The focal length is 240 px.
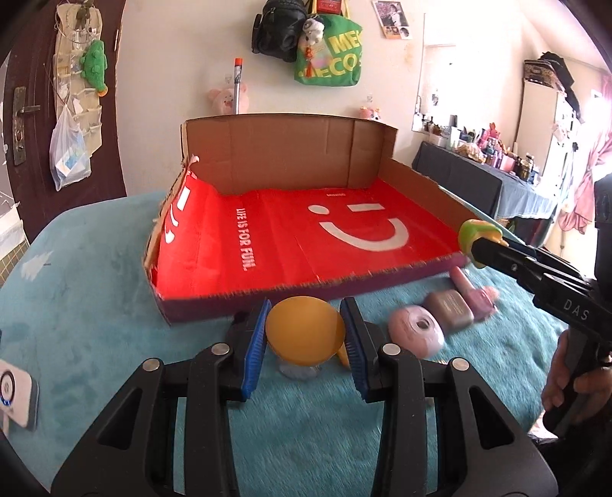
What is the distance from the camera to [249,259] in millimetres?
248

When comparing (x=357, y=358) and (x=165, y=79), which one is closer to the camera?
(x=357, y=358)

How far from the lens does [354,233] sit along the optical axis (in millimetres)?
309

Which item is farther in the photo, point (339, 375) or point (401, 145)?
point (401, 145)

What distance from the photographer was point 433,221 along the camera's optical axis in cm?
31.5

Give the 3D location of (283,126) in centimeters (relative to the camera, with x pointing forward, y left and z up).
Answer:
(34.3, 3.3, 18.7)

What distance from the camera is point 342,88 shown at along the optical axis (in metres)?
1.05

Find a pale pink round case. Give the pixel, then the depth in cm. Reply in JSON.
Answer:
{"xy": [414, 332], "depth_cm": 16.0}

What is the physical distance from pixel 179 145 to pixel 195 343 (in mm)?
1221

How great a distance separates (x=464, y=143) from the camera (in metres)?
1.11

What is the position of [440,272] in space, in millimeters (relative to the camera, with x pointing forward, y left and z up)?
(248, -164, -34)

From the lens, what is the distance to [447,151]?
1100 millimetres

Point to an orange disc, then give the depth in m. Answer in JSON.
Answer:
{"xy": [304, 330], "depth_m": 0.099}

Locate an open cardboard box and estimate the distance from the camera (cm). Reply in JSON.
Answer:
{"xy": [290, 161], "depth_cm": 38.1}

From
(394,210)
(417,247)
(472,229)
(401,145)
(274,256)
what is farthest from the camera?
(401,145)

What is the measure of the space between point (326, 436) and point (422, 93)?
64.09 inches

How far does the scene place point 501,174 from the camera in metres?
0.97

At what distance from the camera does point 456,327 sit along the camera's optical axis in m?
0.18

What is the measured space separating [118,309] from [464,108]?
6.511 ft

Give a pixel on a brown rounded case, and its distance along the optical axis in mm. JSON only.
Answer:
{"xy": [448, 309], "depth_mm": 187}

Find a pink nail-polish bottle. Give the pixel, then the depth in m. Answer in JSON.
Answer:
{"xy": [473, 292], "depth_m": 0.205}

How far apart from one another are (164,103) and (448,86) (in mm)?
1724
